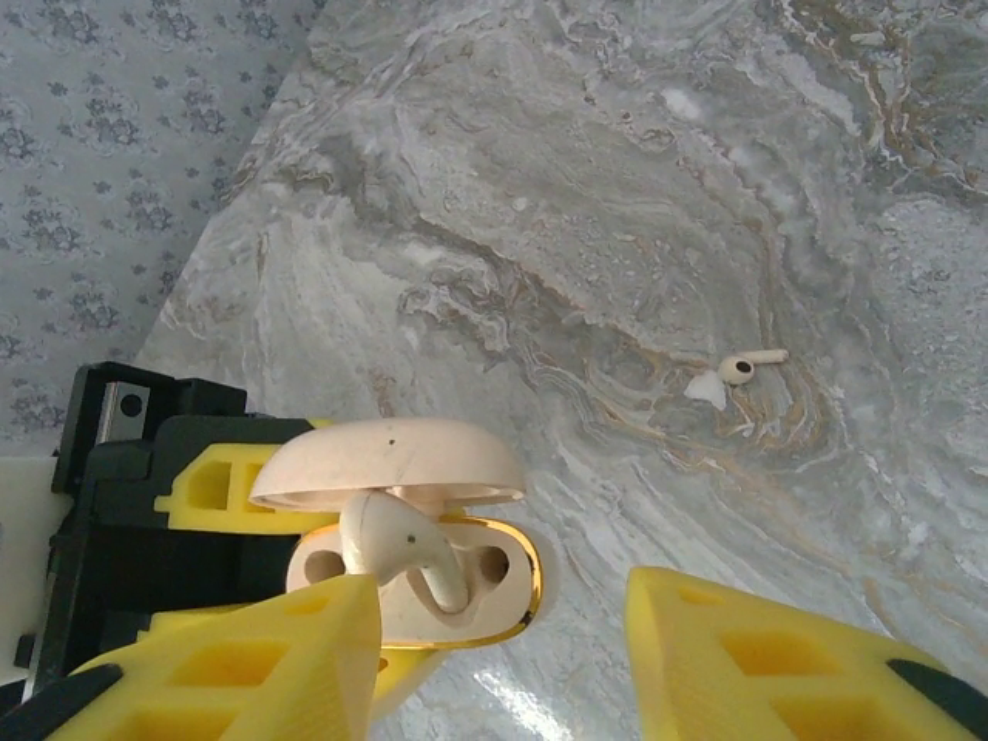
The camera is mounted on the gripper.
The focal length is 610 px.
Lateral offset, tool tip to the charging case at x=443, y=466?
Left by 10 mm.

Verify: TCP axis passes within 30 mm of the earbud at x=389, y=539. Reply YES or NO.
YES.

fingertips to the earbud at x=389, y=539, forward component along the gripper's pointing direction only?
About 15 mm.

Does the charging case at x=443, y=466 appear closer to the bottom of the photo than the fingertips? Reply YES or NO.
NO.

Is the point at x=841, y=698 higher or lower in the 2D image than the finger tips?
Lower.

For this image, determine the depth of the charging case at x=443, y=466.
About 108 mm.

